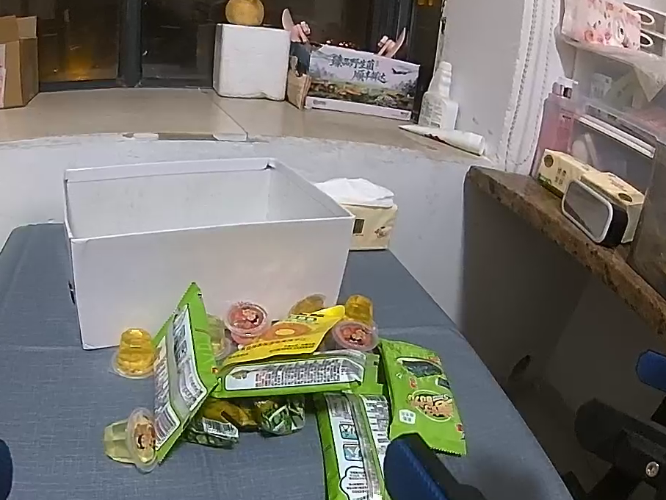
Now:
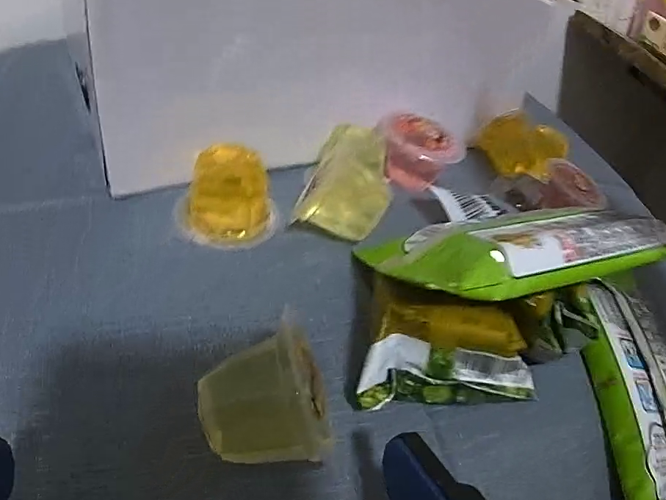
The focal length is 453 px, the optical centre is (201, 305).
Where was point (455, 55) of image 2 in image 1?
[272, 268]
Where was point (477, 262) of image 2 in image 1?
[216, 385]
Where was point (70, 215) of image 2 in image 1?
[63, 355]
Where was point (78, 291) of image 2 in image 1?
[64, 391]
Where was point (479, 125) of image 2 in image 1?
[303, 302]
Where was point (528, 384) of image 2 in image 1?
[240, 436]
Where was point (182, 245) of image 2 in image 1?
[113, 377]
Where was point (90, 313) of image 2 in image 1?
[68, 400]
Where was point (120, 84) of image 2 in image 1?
[87, 299]
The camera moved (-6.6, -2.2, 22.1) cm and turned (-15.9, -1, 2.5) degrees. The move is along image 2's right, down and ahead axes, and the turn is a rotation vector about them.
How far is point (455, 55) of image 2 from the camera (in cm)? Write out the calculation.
Match in image 1: (272, 268)
Lens distortion: too large to triangulate
Estimated depth ≈ 19.2 cm
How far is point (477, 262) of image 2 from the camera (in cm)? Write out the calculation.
Match in image 1: (216, 385)
Lens distortion: too large to triangulate
Estimated depth ≈ 11.9 cm
